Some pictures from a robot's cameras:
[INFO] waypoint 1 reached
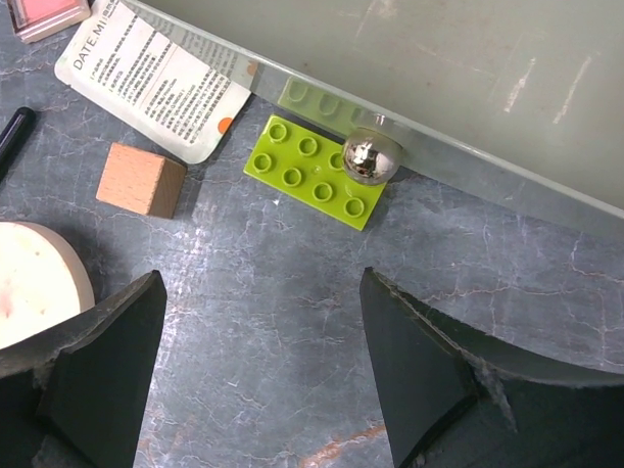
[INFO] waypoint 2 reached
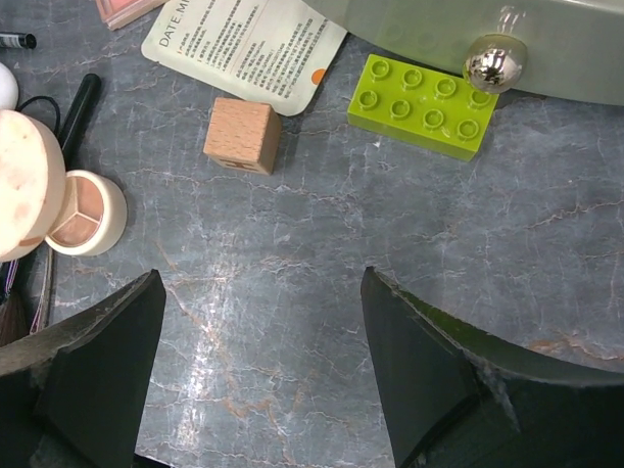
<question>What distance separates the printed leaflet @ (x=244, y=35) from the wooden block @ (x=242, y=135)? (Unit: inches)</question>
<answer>Close to 2.8 inches.</answer>
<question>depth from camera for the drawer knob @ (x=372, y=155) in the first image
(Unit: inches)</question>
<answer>About 6.6 inches.</answer>
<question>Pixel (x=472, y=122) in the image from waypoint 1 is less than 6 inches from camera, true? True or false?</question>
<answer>False.</answer>
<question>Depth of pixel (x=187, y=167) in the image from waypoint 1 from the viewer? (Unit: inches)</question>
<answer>Close to 9.2 inches.</answer>
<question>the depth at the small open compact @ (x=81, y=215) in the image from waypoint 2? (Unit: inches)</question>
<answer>I'd estimate 9.3 inches.</answer>
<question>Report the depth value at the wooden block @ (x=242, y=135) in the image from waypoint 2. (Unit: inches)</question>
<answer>It's 8.4 inches away.</answer>
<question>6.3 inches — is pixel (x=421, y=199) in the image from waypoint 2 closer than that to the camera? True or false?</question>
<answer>False.</answer>
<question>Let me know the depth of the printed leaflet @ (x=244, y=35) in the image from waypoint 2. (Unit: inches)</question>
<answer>Close to 9.7 inches.</answer>
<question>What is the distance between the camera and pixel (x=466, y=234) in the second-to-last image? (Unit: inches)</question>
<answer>It's 8.6 inches away.</answer>
